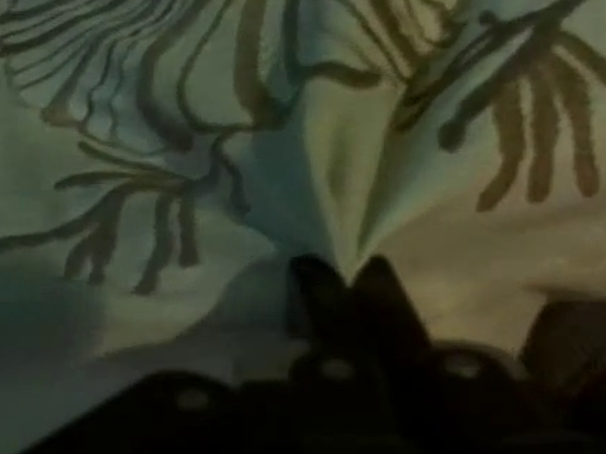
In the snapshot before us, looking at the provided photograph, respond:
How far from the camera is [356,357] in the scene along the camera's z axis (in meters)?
0.134

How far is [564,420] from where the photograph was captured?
126mm

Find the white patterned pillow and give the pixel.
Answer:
[208,75]

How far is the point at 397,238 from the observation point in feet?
0.542

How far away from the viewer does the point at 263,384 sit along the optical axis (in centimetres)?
13.4

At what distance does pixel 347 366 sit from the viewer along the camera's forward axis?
0.429ft
